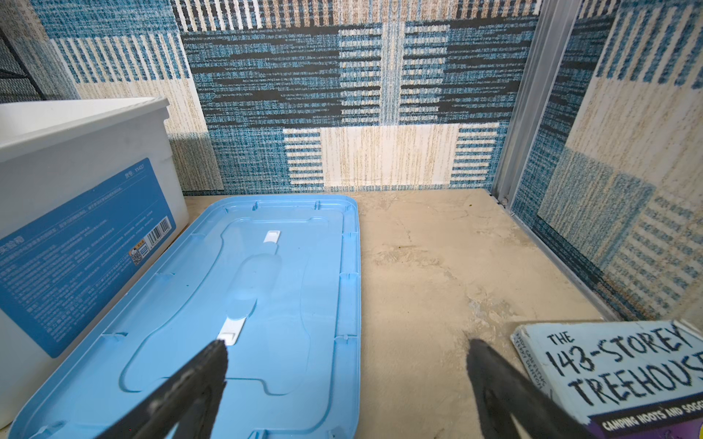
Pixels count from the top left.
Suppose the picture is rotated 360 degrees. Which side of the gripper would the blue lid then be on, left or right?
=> left
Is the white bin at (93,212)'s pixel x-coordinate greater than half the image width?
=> no
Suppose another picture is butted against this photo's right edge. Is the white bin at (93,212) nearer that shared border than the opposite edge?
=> no
